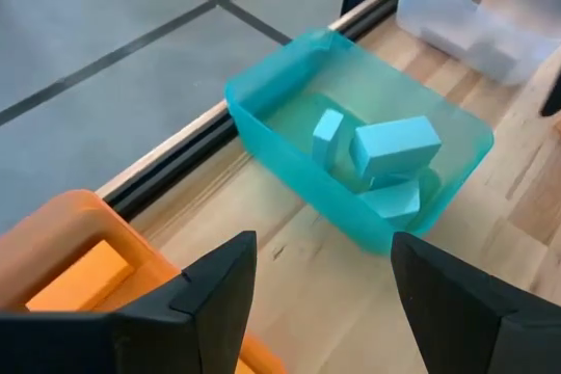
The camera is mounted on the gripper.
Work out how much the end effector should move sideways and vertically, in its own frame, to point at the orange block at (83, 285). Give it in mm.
left: 157 / down: 83
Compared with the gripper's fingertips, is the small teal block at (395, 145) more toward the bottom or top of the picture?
top
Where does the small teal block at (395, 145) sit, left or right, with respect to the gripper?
right
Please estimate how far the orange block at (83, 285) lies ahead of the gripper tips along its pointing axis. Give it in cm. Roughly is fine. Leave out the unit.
9
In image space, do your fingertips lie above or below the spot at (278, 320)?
above
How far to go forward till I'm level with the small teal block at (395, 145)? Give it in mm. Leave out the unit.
148
